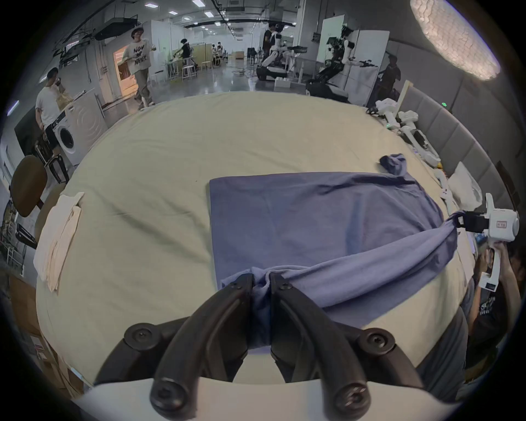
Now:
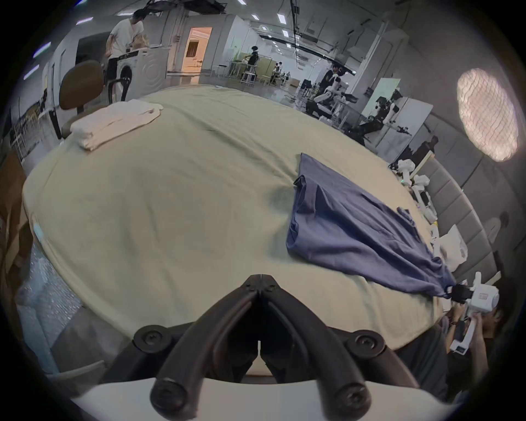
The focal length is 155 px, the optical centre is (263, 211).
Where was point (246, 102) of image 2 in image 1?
[167, 119]
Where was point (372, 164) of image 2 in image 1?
[348, 122]
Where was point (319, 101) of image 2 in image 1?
[269, 63]
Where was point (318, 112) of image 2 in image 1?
[271, 75]
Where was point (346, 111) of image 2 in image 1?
[300, 63]
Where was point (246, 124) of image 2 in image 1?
[157, 168]
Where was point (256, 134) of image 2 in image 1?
[168, 182]
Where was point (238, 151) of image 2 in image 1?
[147, 239]
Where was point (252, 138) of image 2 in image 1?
[163, 196]
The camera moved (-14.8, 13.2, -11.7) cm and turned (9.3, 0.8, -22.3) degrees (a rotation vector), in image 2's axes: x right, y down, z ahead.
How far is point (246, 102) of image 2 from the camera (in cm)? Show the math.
In image 1: (167, 119)
Lens distortion: too large to triangulate
Depth ~ 62.7 cm
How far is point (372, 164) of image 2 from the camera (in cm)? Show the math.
In image 1: (348, 122)
Lens distortion: too large to triangulate
Depth ~ 69.7 cm
